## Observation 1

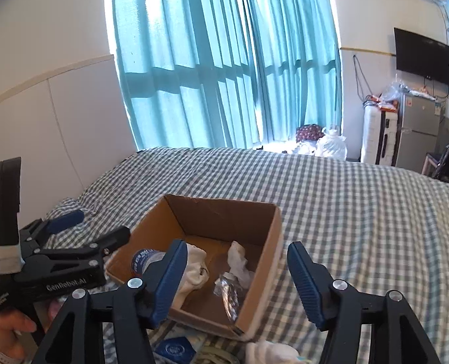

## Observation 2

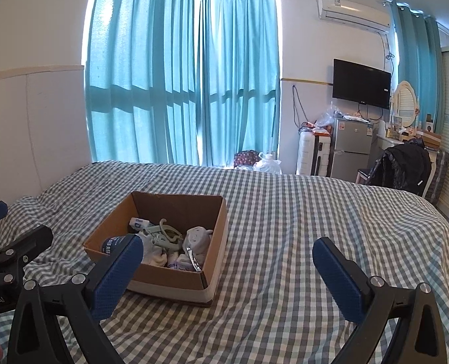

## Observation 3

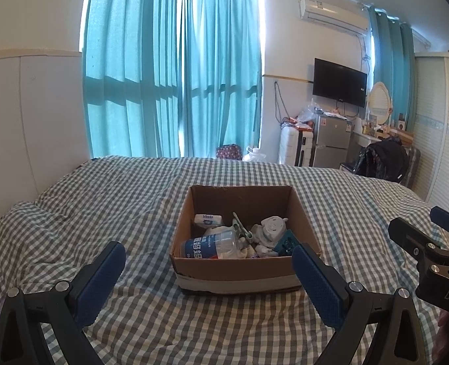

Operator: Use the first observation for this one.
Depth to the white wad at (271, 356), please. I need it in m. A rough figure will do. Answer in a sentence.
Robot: Its depth is about 0.16m.
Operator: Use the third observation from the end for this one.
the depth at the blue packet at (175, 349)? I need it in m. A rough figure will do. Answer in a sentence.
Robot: It's roughly 0.20m from the lens.
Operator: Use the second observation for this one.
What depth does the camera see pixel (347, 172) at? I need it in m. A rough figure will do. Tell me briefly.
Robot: Roughly 1.71m from the viewpoint.
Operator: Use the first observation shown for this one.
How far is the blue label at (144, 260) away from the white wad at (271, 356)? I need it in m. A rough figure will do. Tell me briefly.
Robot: 0.22m
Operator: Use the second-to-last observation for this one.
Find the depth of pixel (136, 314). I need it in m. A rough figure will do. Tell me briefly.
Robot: Around 0.27m.
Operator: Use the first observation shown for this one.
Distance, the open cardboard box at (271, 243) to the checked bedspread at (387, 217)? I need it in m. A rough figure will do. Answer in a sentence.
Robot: They're about 0.26m apart.
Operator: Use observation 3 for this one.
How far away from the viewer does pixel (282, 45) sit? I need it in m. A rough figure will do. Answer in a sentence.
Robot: The camera is 1.80m from pixel (282, 45).
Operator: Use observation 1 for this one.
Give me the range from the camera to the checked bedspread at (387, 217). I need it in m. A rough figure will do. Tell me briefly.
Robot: Close to 0.30m.
